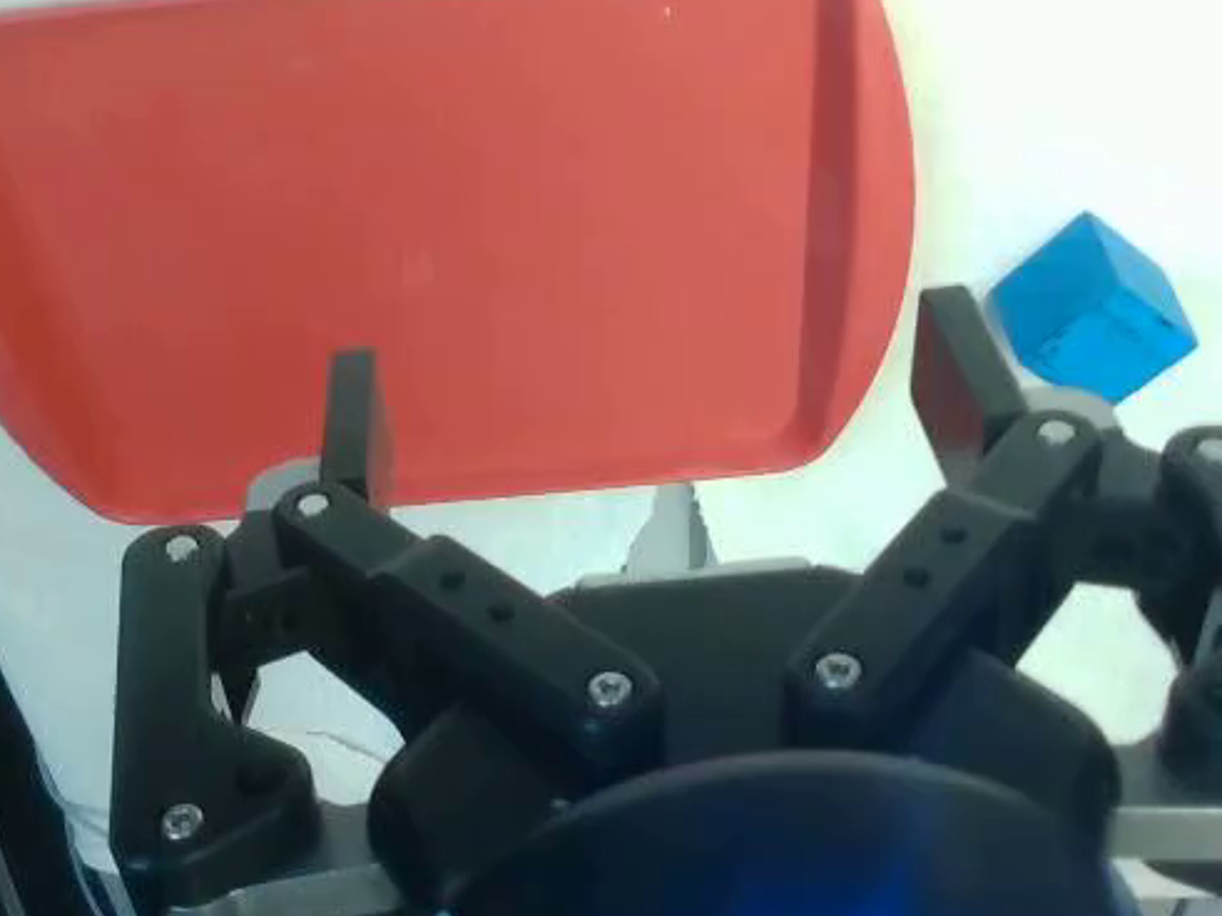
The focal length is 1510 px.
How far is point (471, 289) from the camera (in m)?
0.65
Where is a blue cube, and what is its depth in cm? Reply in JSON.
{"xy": [1101, 307], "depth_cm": 58.5}
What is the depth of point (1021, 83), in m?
0.57
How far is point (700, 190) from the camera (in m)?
0.61
